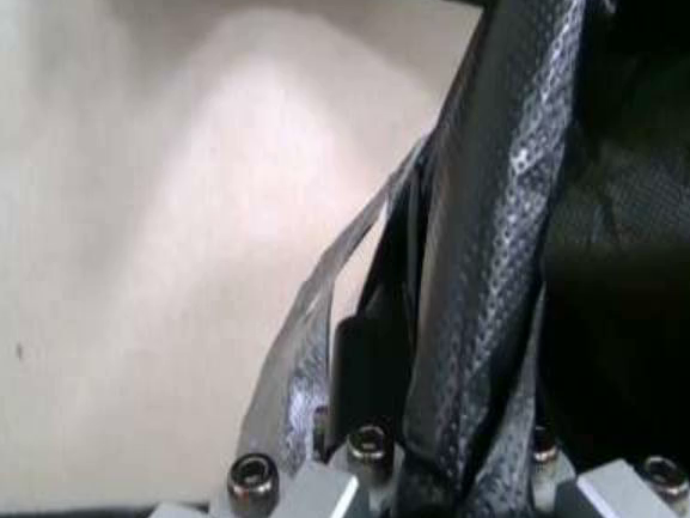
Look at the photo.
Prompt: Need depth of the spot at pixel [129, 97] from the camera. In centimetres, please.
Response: approx. 34.7 centimetres

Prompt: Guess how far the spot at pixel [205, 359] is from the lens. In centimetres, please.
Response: approx. 43.0 centimetres

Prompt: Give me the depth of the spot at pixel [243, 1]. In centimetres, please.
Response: approx. 33.8 centimetres

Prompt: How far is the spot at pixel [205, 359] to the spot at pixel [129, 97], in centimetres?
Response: approx. 15.2 centimetres

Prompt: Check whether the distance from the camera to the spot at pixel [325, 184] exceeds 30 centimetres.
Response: yes

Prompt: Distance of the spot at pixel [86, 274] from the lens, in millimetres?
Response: approx. 385 millimetres

